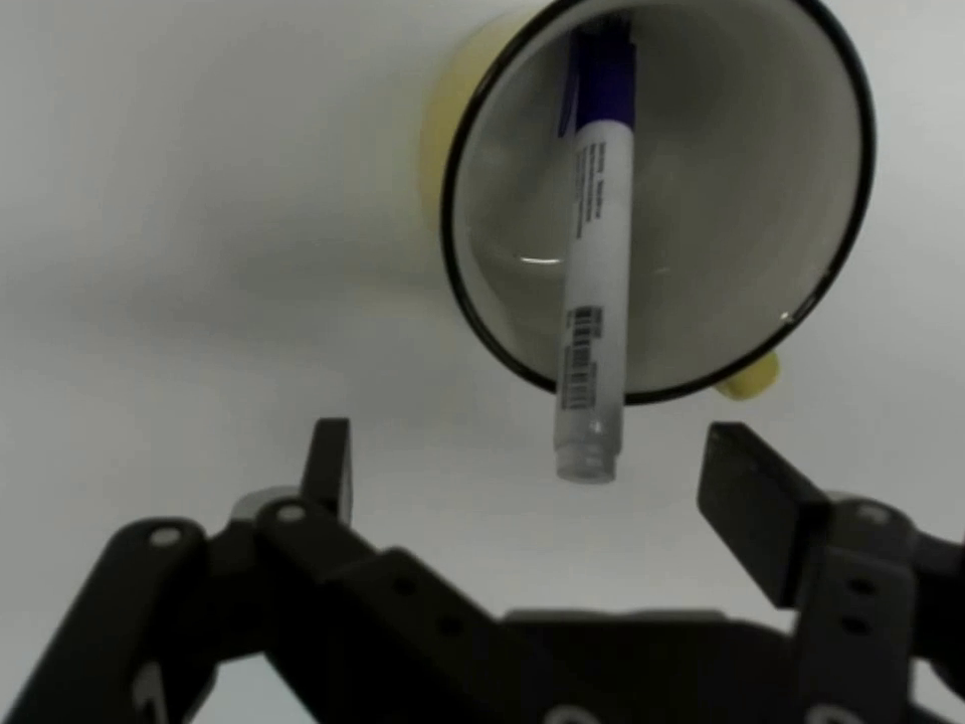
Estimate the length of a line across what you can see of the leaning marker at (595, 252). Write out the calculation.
Real size ~ 1.4 cm
Opposite edges: (568, 252), (629, 253)
Size in the image = sqrt((629 - 568)**2 + (253 - 252)**2) = 61 px
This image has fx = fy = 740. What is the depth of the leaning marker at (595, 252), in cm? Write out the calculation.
Depth = focal length * real size / size in the image = 740 * 1.4 / 61 = 17.0 cm
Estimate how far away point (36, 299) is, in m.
0.245
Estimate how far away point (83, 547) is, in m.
0.286
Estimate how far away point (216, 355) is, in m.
0.259
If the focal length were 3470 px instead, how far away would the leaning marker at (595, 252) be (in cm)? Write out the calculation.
Depth = focal length * real size / size in the image = 3470 * 1.4 / 61 = 79.6 cm
